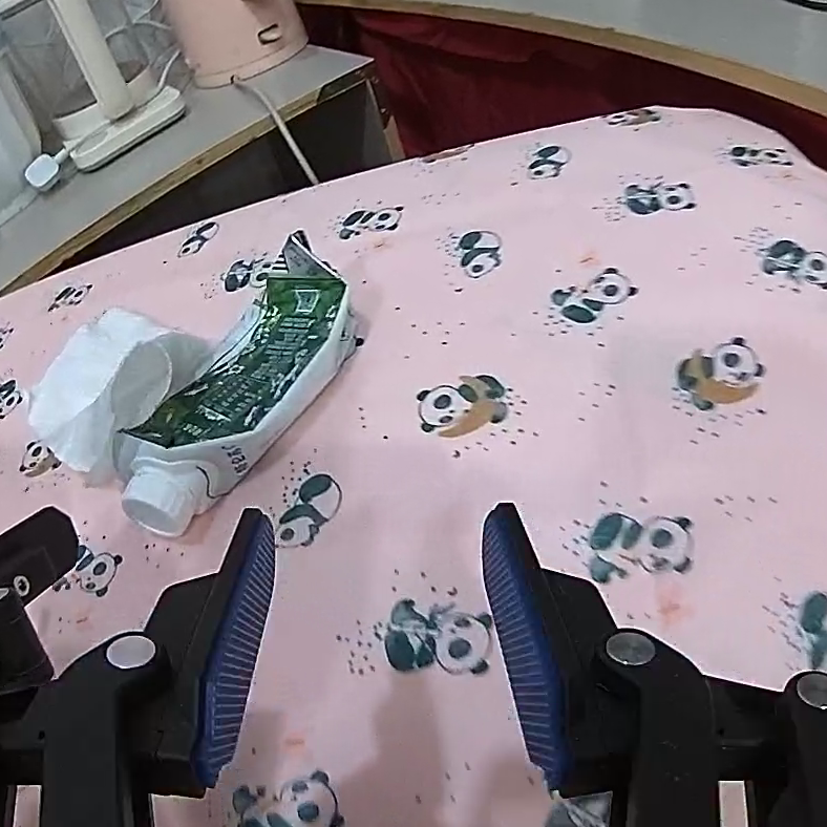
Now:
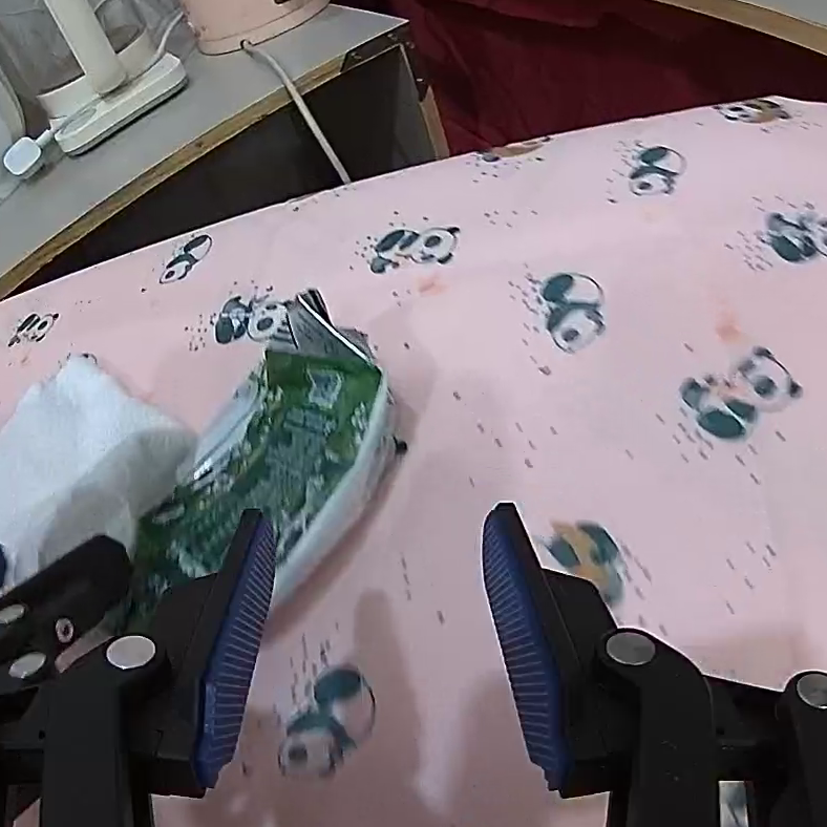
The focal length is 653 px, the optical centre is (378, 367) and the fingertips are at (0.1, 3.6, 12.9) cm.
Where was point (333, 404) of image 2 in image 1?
[313, 310]
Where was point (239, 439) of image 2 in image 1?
[246, 343]
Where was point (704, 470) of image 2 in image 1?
[565, 341]
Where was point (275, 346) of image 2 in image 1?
[273, 275]
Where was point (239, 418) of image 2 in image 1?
[246, 331]
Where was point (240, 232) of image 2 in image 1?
[241, 218]
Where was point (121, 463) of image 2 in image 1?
[158, 366]
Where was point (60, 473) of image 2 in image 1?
[105, 383]
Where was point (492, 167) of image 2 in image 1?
[429, 166]
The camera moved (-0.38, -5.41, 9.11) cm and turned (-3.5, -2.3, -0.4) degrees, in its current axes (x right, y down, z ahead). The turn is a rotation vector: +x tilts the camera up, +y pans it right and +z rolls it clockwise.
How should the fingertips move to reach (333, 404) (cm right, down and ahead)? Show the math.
In image 1: (313, 310)
Lens distortion: small
With the camera's turn undone = (313, 310) rotated by (3.5, 2.3, 0.4) degrees = (340, 269)
Shift in y = 269 - 404 = -135 px
Pixels from centre = 269 - 367 = -98 px
Depth = (focal length * move down - pixels from centre * move ahead) / shift = (653 * (-5.41) - (-98) * 9.11) / (-135) = (-3532.73 - (-892.78)) / (-135) = -2639.95 / (-135) = 19.6 cm
Right of the camera = (x - centre x) * depth / focal length = (333 - 378) * 19.6 / 653 = -1.4 cm
Down from the camera = (y - centre y) * depth / focal length = (404 - 367) * 19.6 / 653 = 1.1 cm
From the fingertips = (right, down, depth) - fingertips = (-1.4, 1.1, 19.6) - (0.1, 3.6, 12.9) = (-1.5, -2.5, 6.7) cm
Between the fingers? no
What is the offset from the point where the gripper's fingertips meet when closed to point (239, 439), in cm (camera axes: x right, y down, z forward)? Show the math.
In image 1: (246, 343)
Lens distortion: small
With the camera's turn undone = (246, 343) rotated by (3.5, 2.3, 0.4) degrees = (273, 302)
Shift in y = 302 - 439 = -137 px
Pixels from centre = 302 - 367 = -65 px
Depth = (focal length * move down - pixels from centre * move ahead) / shift = (653 * (-5.41) - (-65) * 9.11) / (-137) = (-3532.73 - (-592.15)) / (-137) = -2940.58 / (-137) = 21.5 cm
Right of the camera = (x - centre x) * depth / focal length = (239 - 378) * 21.5 / 653 = -4.6 cm
Down from the camera = (y - centre y) * depth / focal length = (439 - 367) * 21.5 / 653 = 2.4 cm
From the fingertips = (right, down, depth) - fingertips = (-4.6, 2.4, 21.5) - (0.1, 3.6, 12.9) = (-4.7, -1.2, 8.6) cm
Between the fingers? no
